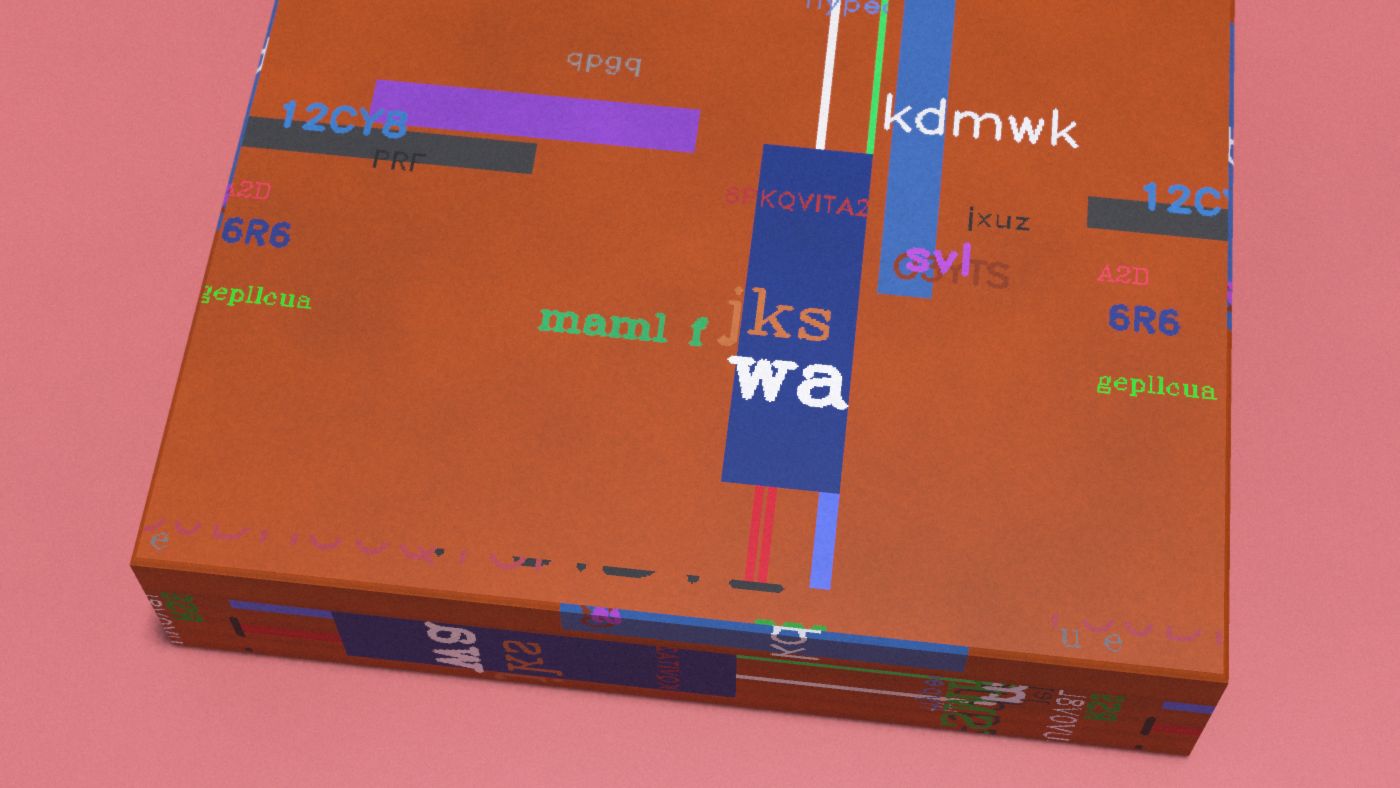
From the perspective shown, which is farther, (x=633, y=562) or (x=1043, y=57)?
(x=1043, y=57)

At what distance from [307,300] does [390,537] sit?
3.7cm

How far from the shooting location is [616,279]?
0.302 m

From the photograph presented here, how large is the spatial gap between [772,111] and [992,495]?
0.211 feet

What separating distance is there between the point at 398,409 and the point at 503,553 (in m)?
0.025

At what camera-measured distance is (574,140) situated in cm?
31.3

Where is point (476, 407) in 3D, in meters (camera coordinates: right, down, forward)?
(-0.029, 0.002, 0.293)

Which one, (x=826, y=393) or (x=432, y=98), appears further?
(x=432, y=98)

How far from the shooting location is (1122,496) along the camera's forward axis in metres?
0.287

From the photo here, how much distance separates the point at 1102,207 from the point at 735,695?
0.081 meters

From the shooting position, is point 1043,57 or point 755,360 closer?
point 755,360

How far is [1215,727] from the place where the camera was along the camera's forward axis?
301 mm

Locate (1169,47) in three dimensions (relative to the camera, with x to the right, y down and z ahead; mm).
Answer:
(65, -48, 320)

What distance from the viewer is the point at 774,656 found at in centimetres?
28.5

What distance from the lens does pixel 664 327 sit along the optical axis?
0.979 feet

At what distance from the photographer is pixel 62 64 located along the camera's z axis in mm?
353

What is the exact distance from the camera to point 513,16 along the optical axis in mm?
323

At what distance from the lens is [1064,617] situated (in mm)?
279

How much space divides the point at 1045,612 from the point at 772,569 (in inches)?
1.33

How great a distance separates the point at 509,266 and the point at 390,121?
0.095 ft

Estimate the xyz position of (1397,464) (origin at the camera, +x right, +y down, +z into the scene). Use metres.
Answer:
(0.097, 0.010, 0.319)
